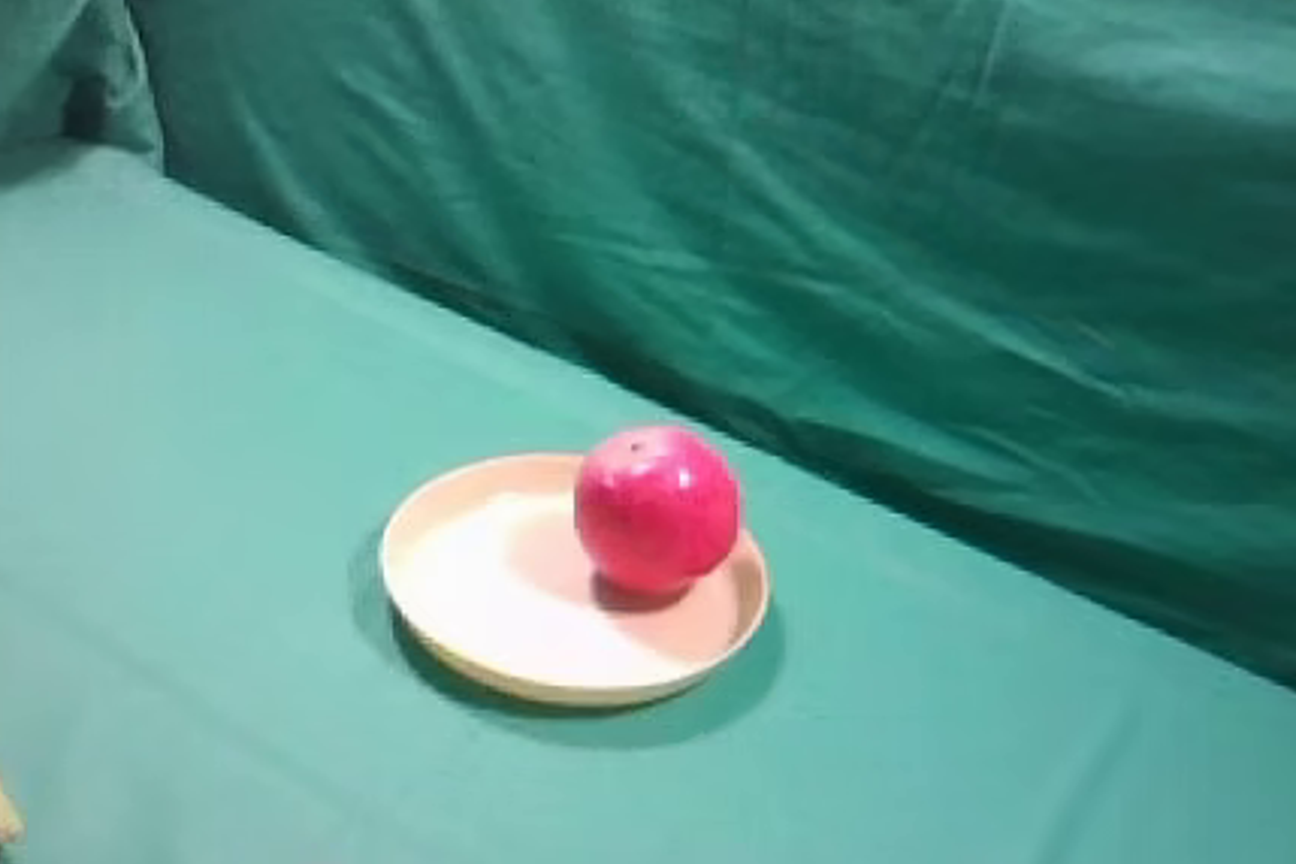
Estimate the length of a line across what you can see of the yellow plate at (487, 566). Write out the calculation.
True span ≈ 18.1 cm
Opposite edges: (400, 510), (727, 659)
Span in the image = √((727 − 400)² + (659 − 510)²) = 359 px
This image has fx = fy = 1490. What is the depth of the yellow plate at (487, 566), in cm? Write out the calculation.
Depth = focal length × true span ÷ span in the image = 1490 × 18.1 ÷ 359 = 75.1 cm
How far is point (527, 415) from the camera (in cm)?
85.6
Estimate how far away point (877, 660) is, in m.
0.71
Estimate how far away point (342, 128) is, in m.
0.98
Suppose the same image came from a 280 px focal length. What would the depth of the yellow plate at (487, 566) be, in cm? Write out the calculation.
Depth = focal length × true span ÷ span in the image = 280 × 18.1 ÷ 359 = 14.1 cm
